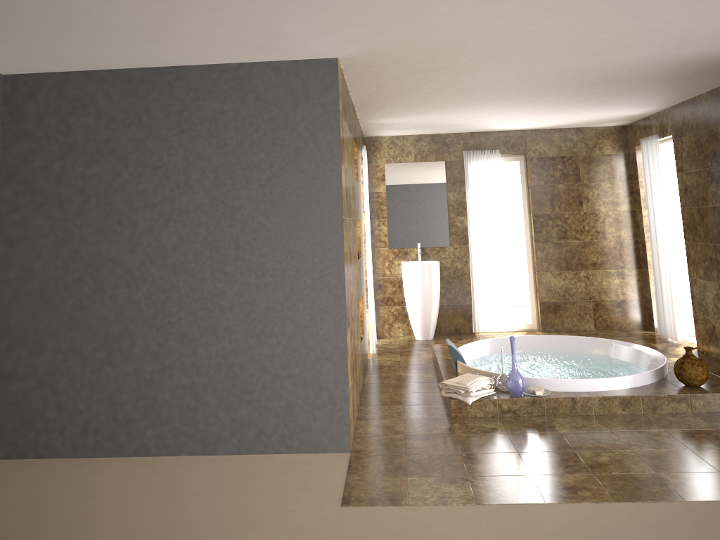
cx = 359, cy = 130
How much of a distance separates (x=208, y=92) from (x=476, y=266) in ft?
15.2

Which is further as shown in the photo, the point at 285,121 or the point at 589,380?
the point at 589,380

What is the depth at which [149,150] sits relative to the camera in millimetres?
4080

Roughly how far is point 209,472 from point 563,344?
12.5 feet

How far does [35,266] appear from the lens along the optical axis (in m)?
4.01

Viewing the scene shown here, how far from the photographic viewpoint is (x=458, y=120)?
6.88 meters

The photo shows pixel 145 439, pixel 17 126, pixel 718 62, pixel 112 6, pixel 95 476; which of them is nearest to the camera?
pixel 112 6

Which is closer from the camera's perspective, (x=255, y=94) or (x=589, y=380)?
(x=255, y=94)

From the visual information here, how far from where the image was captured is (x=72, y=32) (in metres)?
3.40

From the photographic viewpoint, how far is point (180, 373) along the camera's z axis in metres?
3.85

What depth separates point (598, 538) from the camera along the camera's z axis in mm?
2628

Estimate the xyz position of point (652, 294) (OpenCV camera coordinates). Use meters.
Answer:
(3.47, 1.95, 7.21)

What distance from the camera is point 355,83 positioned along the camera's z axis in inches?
192

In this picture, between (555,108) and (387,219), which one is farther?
(387,219)

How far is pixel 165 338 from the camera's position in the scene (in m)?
3.89

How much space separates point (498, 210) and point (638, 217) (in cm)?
170

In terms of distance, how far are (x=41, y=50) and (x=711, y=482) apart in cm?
444

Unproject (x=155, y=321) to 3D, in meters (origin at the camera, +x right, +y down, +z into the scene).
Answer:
(-1.31, 1.23, 3.91)

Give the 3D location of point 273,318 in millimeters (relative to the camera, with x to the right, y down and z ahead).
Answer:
(-554, 1203, 3874)

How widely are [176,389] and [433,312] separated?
3920 millimetres

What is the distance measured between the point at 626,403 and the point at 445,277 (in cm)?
340

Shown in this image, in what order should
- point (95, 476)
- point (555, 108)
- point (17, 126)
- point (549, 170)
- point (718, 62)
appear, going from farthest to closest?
point (549, 170) > point (555, 108) > point (718, 62) > point (17, 126) > point (95, 476)

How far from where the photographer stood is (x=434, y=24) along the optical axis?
349 centimetres
